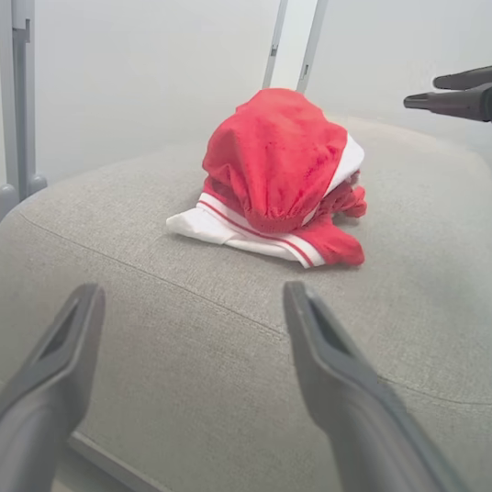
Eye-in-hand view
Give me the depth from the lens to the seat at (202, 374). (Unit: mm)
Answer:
Approximately 374 mm.
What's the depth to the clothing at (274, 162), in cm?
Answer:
Approximately 40.3 cm.
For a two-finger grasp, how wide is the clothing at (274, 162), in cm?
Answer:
Approximately 17.3 cm.
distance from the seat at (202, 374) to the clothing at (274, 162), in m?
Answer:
Approximately 0.193 m.
